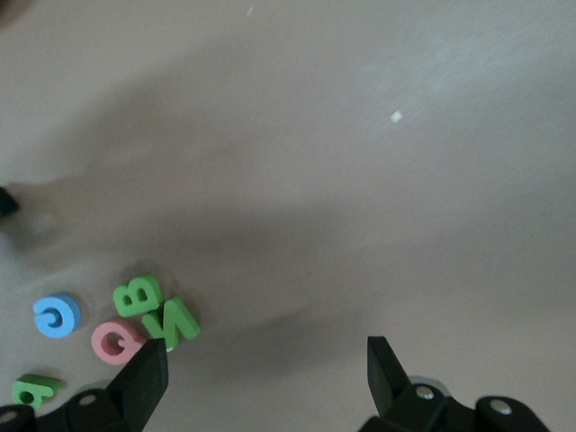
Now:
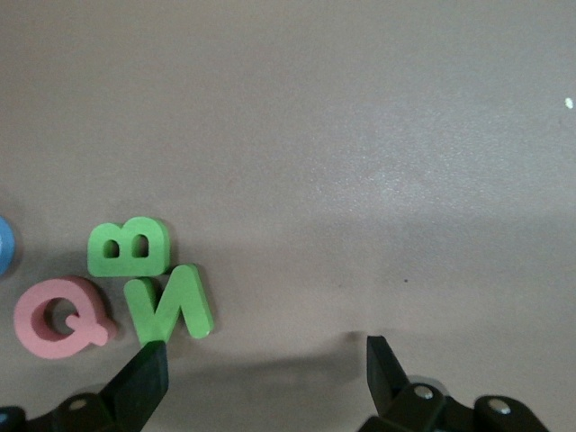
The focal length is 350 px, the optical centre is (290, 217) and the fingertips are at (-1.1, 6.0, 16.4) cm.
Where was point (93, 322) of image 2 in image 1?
[132, 341]
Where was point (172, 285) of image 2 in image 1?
[166, 312]
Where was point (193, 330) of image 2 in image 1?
[186, 335]
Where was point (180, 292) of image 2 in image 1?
[172, 315]
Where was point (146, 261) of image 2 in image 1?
[147, 302]
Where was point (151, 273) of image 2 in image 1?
[152, 308]
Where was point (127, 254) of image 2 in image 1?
[136, 300]
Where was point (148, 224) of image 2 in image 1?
[141, 281]
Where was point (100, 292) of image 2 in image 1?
[131, 324]
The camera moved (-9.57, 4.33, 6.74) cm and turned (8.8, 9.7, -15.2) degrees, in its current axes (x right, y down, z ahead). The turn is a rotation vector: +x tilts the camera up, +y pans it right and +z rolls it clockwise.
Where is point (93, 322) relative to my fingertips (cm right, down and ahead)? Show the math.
In image 1: (132, 341)
Lens distortion: small
Corrected for the turn = (132, 341) rotated by (-8.8, -9.7, 15.2) degrees = (0, 359)
Parallax in x = 0 - 93 = -93 px
Pixels from centre = 0 - 290 = -290 px
Depth = (focal length × move right - pixels from centre × move ahead) / parallax = (350 × (-9.57) - (-290) × 6.74) / (-93) = (-3349.5 - (-1954.6)) / (-93) = -1394.9 / (-93) = 15.0 cm
Right of the camera = (x - centre x) × depth / focal length = (93 - 290) × 15.0 / 350 = -8.4 cm
Down from the camera = (y - centre y) × depth / focal length = (322 - 217) × 15.0 / 350 = 4.5 cm
Offset = (right, down, depth) - fingertips = (-8.4, 4.5, 15.0) - (-1.1, 6.0, 16.4) = (-7.3, -1.5, -1.4) cm
If I closed now, would that point be between the fingertips? no
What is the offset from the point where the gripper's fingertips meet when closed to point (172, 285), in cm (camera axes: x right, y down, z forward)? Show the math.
In image 1: (166, 312)
Lens distortion: small
Corrected for the turn = (166, 312) rotated by (-8.8, -9.7, 15.2) degrees = (54, 333)
Parallax in x = 54 - 172 = -118 px
Pixels from centre = 54 - 290 = -236 px
Depth = (focal length × move right - pixels from centre × move ahead) / parallax = (350 × (-9.57) - (-236) × 6.74) / (-118) = (-3349.5 - (-1590.64)) / (-118) = -1758.86 / (-118) = 14.9 cm
Right of the camera = (x - centre x) × depth / focal length = (172 - 290) × 14.9 / 350 = -5.0 cm
Down from the camera = (y - centre y) × depth / focal length = (285 - 217) × 14.9 / 350 = 2.9 cm
Offset = (right, down, depth) - fingertips = (-5.0, 2.9, 14.9) - (-1.1, 6.0, 16.4) = (-3.9, -3.1, -1.5) cm
If I closed now, would that point be between the fingertips? no
